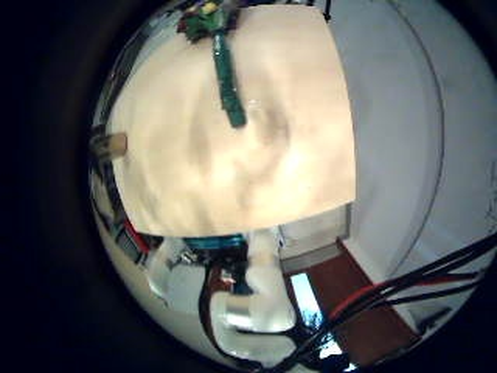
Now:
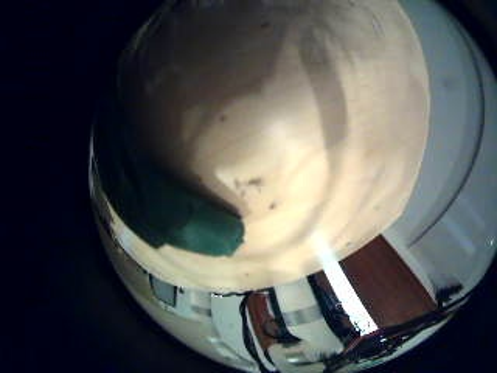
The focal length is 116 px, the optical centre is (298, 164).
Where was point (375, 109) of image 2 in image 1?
[309, 119]
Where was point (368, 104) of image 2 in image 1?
[307, 118]
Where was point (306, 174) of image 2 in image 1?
[290, 129]
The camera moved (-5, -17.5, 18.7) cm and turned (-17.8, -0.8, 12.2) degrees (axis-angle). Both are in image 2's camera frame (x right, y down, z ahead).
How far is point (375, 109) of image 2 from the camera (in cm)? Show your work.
Match in image 1: (309, 119)
Lens distortion: too large to triangulate
Depth by eye ~ 6.2 cm
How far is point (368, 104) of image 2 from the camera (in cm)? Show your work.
Match in image 1: (307, 118)
Lens distortion: too large to triangulate
Depth by eye ~ 5.9 cm
